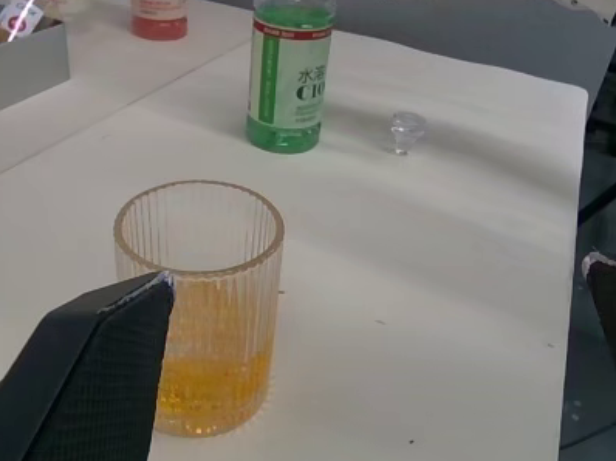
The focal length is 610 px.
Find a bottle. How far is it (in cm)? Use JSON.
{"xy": [296, 2], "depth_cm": 43.7}
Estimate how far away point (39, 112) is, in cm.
50.9
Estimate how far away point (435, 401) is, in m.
0.305
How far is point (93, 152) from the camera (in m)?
0.466
